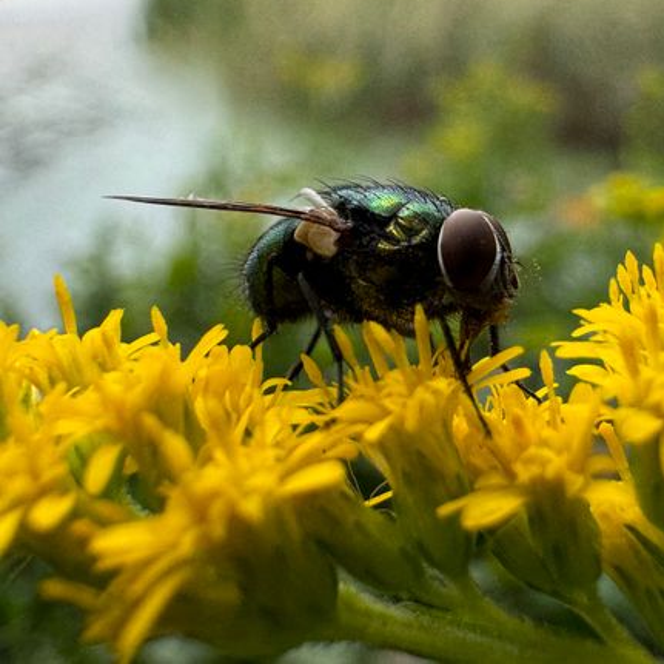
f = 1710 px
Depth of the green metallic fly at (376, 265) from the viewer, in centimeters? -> Approximately 5.0 centimeters
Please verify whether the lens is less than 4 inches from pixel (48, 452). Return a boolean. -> True
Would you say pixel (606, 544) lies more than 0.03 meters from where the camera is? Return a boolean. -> True
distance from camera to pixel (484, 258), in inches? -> Approximately 1.9 inches
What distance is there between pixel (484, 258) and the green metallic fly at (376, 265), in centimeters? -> Approximately 0.4 centimeters
